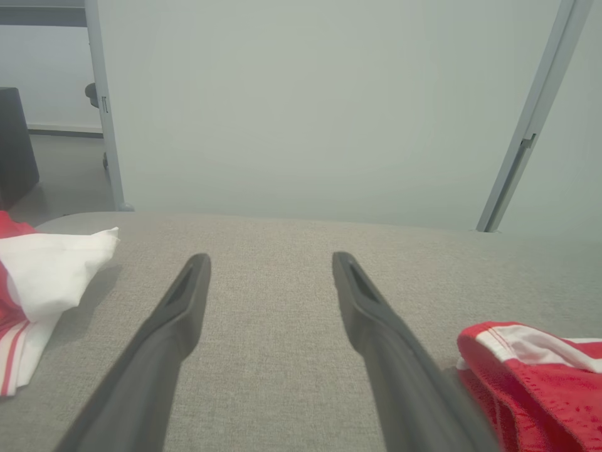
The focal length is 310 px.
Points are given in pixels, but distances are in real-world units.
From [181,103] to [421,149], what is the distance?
0.576 metres

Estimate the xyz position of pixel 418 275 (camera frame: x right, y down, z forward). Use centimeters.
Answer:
(13.5, 5.8, 36.5)

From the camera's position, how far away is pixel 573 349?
0.742ft

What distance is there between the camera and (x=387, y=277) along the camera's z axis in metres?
0.354

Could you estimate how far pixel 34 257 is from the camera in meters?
0.209

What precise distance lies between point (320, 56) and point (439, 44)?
0.251 m

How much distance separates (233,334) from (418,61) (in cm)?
69.9

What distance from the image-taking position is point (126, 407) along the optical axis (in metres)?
0.052

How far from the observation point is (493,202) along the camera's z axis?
0.853 metres

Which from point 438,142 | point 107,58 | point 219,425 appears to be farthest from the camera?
point 438,142

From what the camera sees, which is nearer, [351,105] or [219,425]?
[219,425]

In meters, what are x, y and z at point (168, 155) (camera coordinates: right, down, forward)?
(-0.327, -0.175, 0.746)

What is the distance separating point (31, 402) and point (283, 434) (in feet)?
0.564

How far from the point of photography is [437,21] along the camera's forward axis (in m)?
0.663

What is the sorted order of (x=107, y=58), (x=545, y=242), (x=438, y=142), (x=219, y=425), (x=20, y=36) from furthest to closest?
(x=20, y=36), (x=438, y=142), (x=107, y=58), (x=545, y=242), (x=219, y=425)

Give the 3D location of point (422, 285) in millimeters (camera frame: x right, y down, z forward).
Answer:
(134, 66, 348)

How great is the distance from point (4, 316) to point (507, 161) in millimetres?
979

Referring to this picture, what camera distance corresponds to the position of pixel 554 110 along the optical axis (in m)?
0.757

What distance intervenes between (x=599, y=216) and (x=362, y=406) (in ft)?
3.465

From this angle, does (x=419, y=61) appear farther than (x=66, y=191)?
No

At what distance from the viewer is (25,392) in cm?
18.8

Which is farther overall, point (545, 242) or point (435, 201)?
point (435, 201)

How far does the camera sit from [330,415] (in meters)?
0.205
